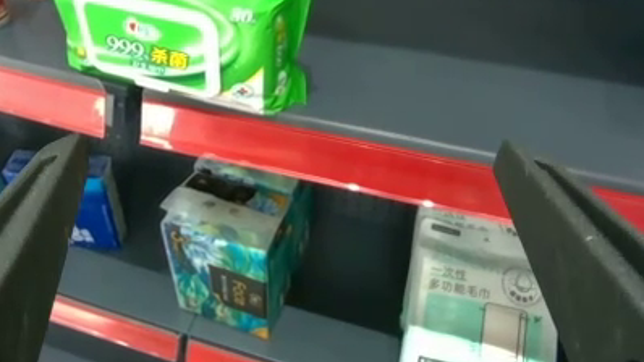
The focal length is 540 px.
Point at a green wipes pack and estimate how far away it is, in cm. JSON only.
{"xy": [182, 10], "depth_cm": 35.9}
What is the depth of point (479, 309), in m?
0.648
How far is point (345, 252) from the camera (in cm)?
79.8
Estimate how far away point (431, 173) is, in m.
0.386
